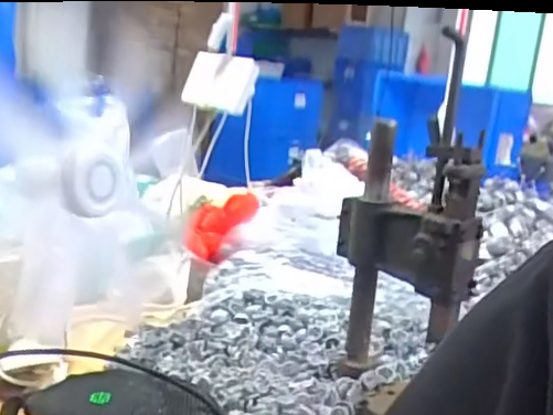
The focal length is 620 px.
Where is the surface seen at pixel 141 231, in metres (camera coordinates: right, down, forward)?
(-0.215, 0.038, 0.984)

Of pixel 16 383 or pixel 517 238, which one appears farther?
pixel 517 238

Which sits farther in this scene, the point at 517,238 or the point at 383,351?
the point at 517,238

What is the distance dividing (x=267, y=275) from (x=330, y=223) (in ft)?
0.891

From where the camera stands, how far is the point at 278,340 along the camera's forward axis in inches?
32.92

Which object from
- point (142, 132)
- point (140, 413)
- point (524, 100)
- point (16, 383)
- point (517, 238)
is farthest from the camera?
point (524, 100)

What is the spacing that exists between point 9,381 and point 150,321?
0.914 ft

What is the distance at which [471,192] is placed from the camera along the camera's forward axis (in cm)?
64.2

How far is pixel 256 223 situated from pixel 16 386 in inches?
19.72

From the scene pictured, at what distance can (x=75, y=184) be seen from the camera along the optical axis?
0.666m

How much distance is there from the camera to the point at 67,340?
77.1 centimetres

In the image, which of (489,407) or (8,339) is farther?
(8,339)

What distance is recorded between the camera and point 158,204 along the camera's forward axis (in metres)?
1.431

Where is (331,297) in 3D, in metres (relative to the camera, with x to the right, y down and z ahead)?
(0.083, 0.136, 0.936)

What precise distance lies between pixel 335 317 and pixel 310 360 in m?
0.123

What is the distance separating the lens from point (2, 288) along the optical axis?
0.724 metres

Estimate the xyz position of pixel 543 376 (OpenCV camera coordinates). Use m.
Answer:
(0.081, 0.051, 0.188)

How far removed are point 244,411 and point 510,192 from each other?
40.55 inches

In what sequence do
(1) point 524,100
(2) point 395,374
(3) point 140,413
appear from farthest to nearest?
(1) point 524,100 > (2) point 395,374 > (3) point 140,413

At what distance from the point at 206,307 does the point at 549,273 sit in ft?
2.478

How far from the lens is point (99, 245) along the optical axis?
3.261ft

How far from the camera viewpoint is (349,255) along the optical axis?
0.736 meters

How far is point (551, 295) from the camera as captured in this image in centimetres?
20.0
